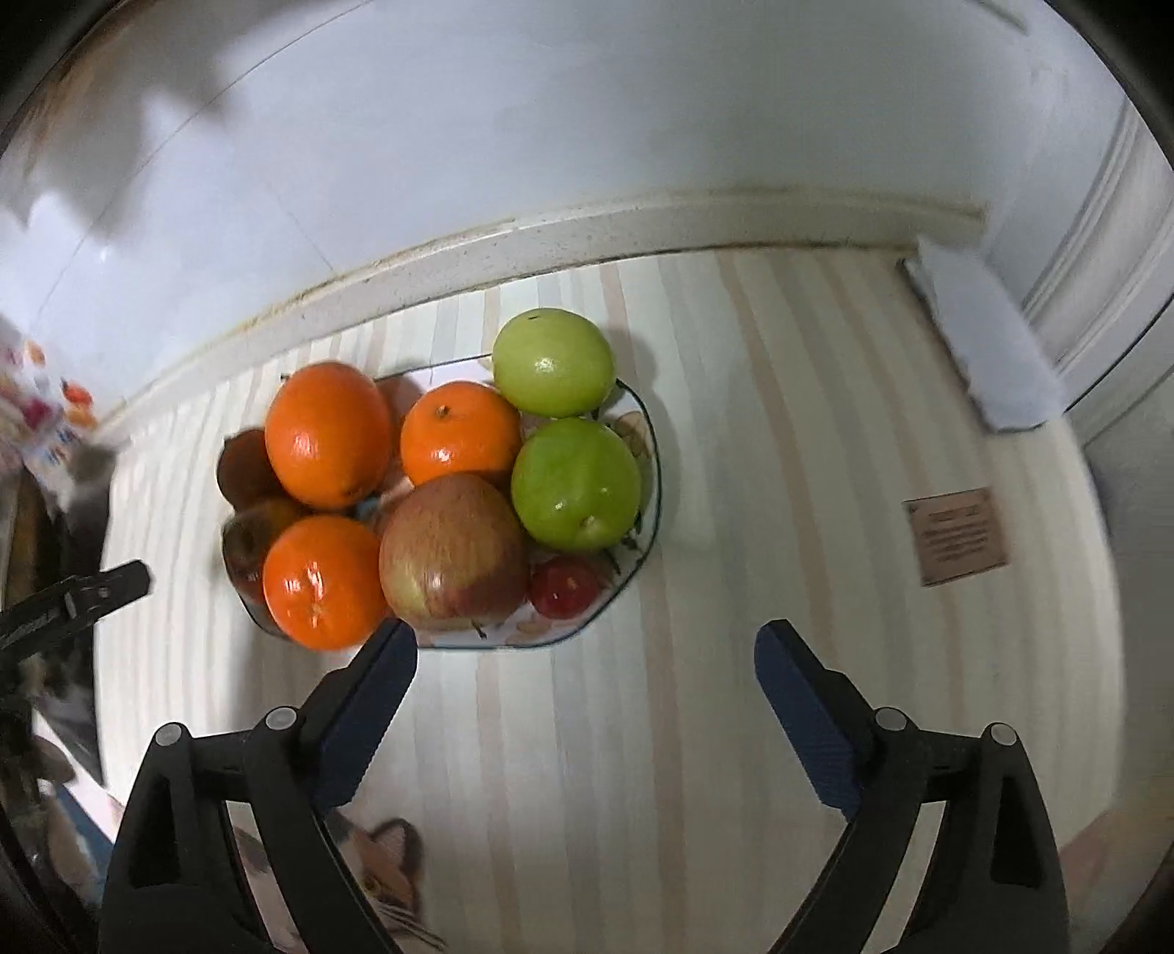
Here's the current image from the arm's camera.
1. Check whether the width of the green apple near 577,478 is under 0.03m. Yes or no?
no
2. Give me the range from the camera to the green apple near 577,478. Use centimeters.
roughly 17.3cm
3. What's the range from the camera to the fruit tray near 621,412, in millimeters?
roughly 219mm
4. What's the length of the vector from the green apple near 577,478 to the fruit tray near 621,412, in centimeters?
roughly 6.1cm
